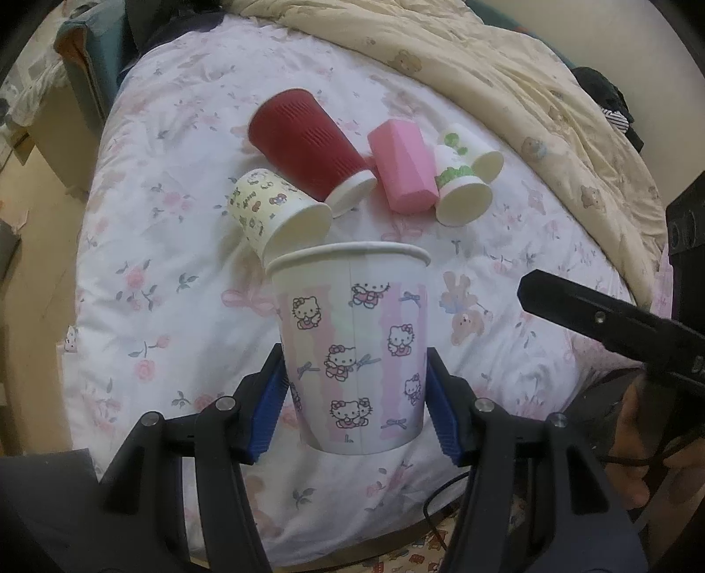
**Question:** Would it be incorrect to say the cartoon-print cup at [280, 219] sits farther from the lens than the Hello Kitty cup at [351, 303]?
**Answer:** no

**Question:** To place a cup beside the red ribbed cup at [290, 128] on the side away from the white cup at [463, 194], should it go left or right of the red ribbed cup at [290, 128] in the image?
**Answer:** left

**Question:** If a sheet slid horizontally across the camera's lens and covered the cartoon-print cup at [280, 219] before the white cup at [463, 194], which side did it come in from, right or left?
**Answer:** left

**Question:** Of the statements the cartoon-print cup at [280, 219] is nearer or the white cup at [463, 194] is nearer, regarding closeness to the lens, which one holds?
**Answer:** the cartoon-print cup is nearer

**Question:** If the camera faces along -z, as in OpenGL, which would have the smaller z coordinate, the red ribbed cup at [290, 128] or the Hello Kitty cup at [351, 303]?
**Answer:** the red ribbed cup

